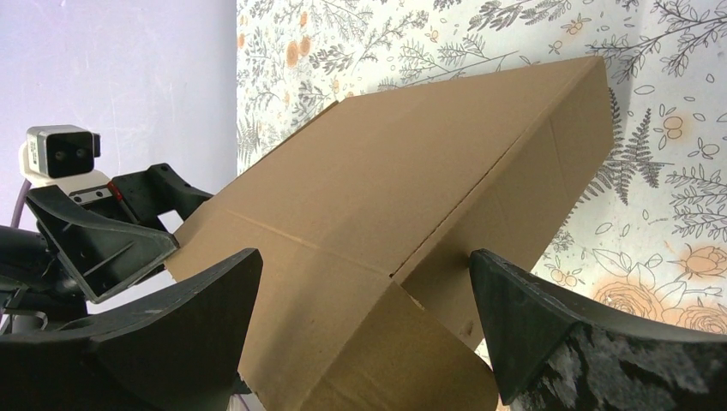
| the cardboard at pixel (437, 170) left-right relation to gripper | right |
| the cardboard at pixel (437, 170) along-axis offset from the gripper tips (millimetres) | 50 |
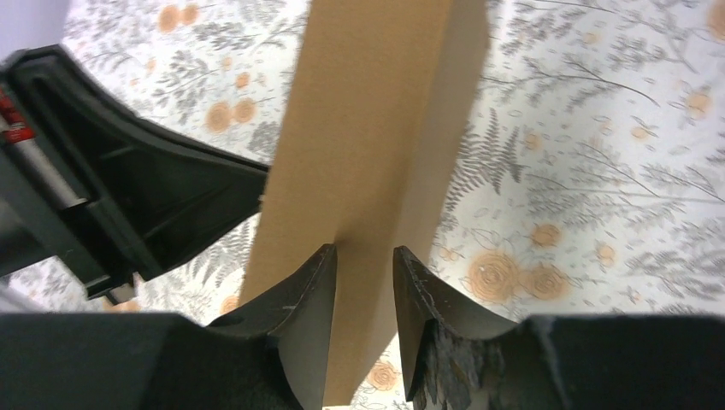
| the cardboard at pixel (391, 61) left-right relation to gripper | right |
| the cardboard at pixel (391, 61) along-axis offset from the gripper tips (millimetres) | 65 |
